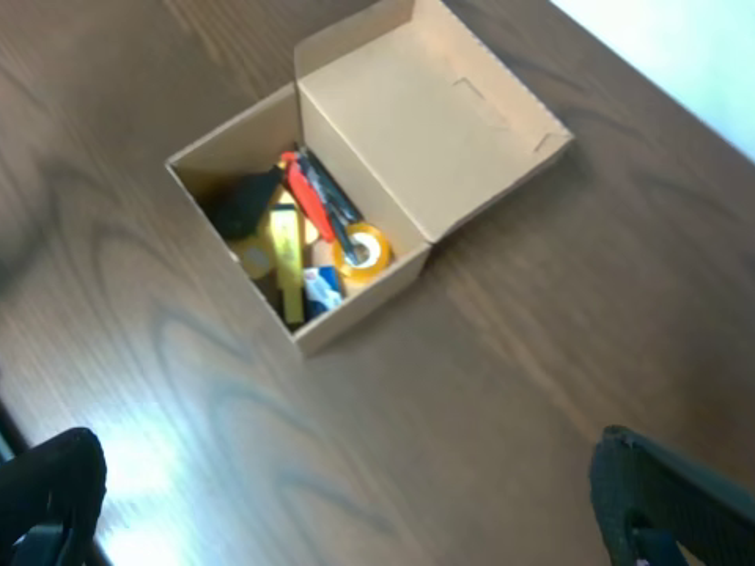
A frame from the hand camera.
**whats the distance to the yellow tape roll at x=370, y=242 from the gripper fingers
A: 0.786m
B: 0.408m
C: 0.212m
D: 1.514m**
B

